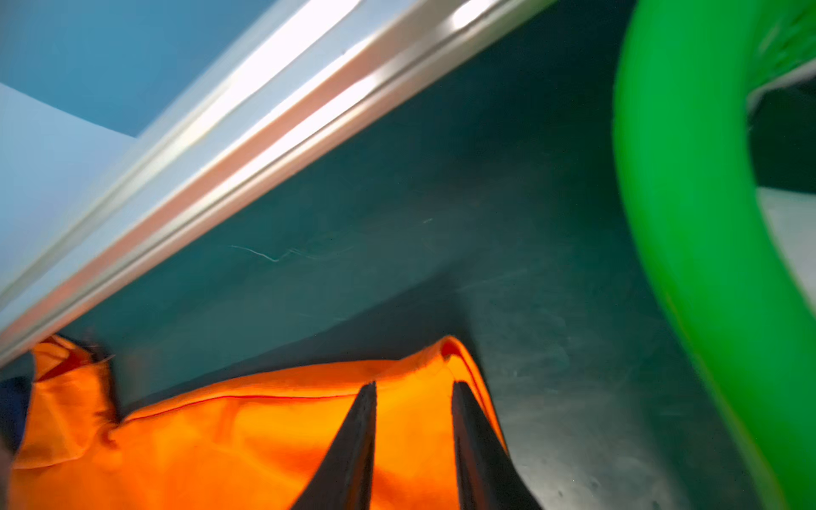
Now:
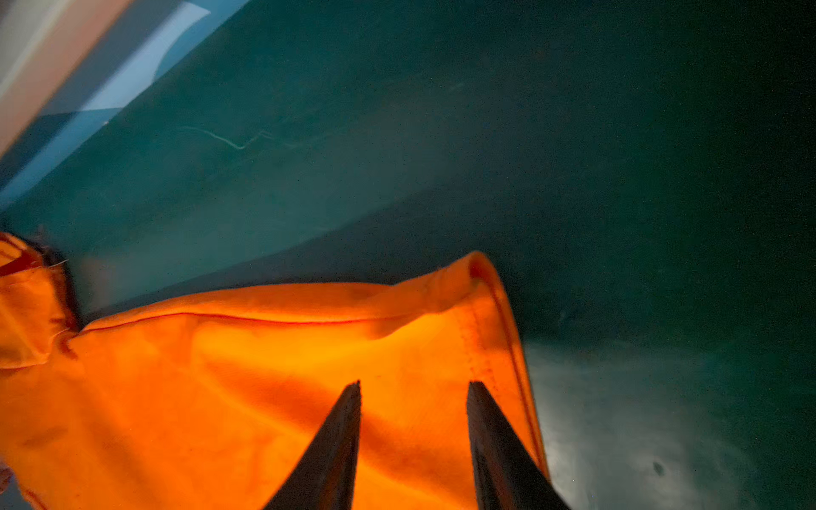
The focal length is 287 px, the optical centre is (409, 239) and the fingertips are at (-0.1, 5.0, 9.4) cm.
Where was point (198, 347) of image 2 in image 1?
[240, 426]
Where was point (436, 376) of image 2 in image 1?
[432, 430]
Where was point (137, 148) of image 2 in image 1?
[187, 261]
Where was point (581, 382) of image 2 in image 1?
[535, 423]
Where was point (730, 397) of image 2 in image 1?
[627, 423]
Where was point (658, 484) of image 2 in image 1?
[597, 498]
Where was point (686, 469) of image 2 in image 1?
[613, 483]
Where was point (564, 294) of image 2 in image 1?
[513, 359]
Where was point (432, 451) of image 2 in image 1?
[434, 494]
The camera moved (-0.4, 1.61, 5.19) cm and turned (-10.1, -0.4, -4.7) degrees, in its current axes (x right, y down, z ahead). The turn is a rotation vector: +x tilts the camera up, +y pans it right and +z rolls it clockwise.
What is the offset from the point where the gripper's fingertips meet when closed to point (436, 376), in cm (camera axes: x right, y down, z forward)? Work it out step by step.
In image 1: (432, 430)
Lens distortion: small, but non-square pixels can throw off triangulation
Estimated depth ≈ 11.8 cm
Right of the camera ≈ 1.1 cm
Down from the camera ≈ 5.3 cm
From the fingertips = (right, down, depth) − fingertips = (1.1, 5.3, 11.8) − (-0.1, 5.0, 9.4) = (1.2, 0.3, 2.4) cm
Between the fingers? no
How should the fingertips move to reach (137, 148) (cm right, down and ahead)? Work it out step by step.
In image 1: (187, 261)
Lens distortion: small
Without the rotation = (187, 261) rotated by (10.1, 0.4, 4.7) degrees = (190, 192)
Parallax in x = 190 − 137 = 53 px
Pixels from centre = 190 − 409 = -219 px
Depth = (focal length × move right − pixels from centre × move ahead) / parallax = (287 × (-0.4) − (-219) × 5.19) / 53 = (-114.8 − (-1136.61)) / 53 = 1021.81 / 53 = 19.3 cm
Right of the camera ≈ -18.4 cm
Down from the camera ≈ -5.7 cm
From the fingertips = (right, down, depth) − fingertips = (-18.4, -5.7, 19.3) − (-0.1, 5.0, 9.4) = (-18.3, -10.7, 9.9) cm
Between the fingers? no
